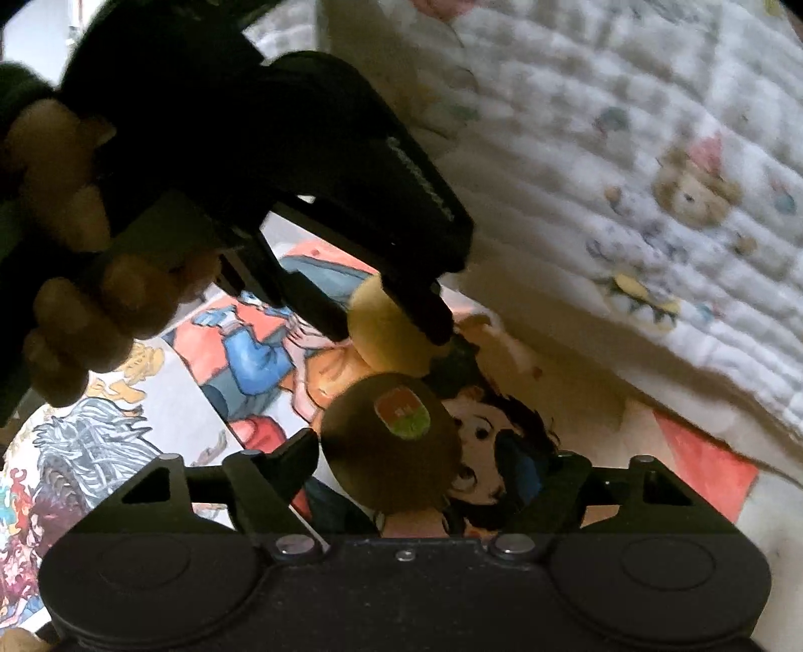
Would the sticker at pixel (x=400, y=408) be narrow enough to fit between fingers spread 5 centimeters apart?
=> Yes.
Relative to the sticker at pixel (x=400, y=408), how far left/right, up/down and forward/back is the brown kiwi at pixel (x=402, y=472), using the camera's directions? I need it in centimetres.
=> Right: 0.1 centimeters, down: 2.4 centimeters and back: 0.7 centimeters.
